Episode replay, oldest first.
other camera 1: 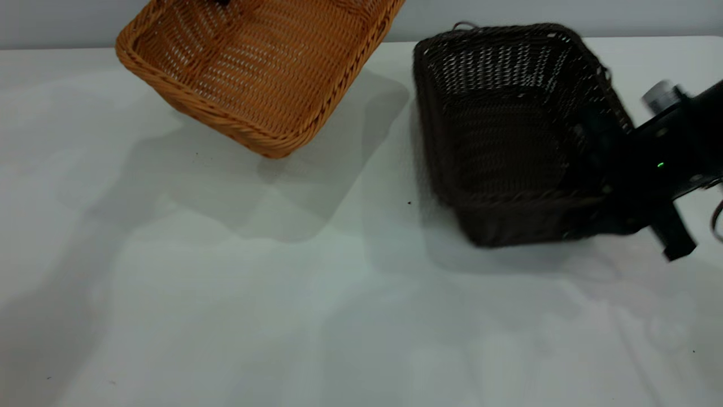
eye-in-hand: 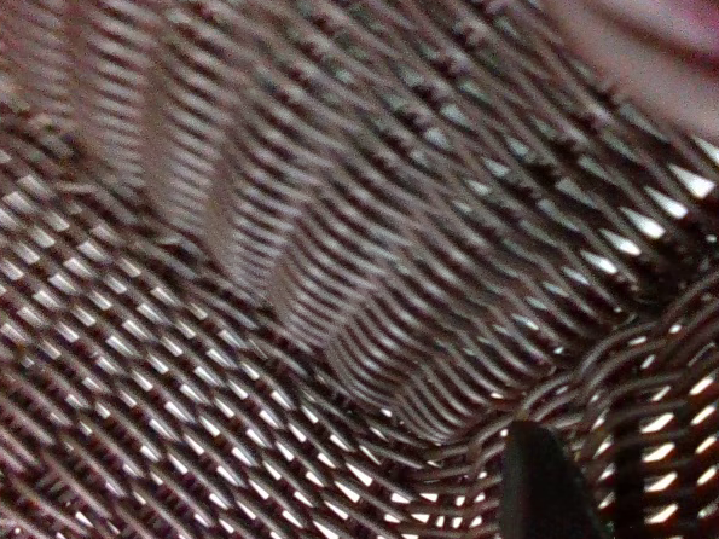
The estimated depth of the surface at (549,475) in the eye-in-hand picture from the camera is 10.5 centimeters.
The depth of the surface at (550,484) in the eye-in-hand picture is 10.2 centimeters.
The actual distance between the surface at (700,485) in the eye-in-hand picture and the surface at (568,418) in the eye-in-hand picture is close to 3.9 centimeters.
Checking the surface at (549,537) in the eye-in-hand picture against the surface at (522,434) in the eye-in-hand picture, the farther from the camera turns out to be the surface at (522,434) in the eye-in-hand picture.
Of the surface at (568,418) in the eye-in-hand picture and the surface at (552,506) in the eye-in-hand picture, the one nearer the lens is the surface at (552,506) in the eye-in-hand picture.
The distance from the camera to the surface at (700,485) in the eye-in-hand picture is 12.4 centimeters.
